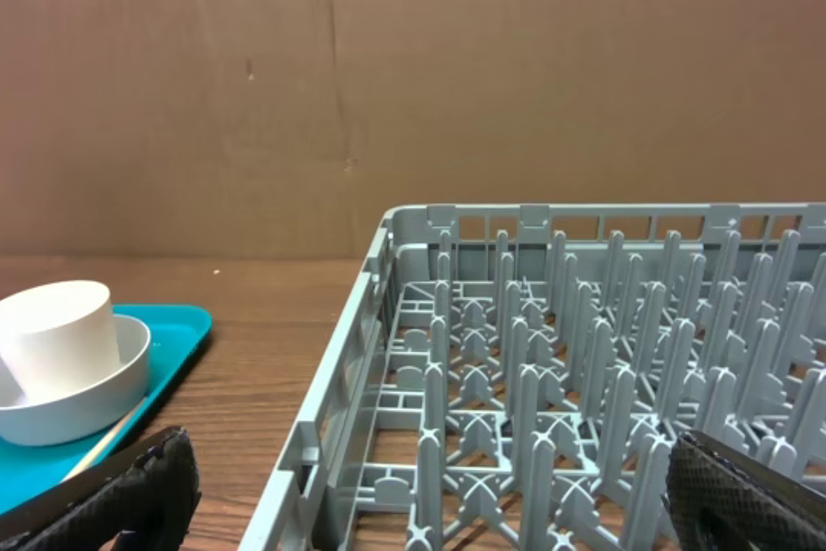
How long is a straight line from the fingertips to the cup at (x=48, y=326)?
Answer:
around 346 mm
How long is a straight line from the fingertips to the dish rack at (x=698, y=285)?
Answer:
around 397 mm
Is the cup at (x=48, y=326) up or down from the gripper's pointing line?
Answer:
down
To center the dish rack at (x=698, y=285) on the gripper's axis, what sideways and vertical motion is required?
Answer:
right 226 mm, down 112 mm
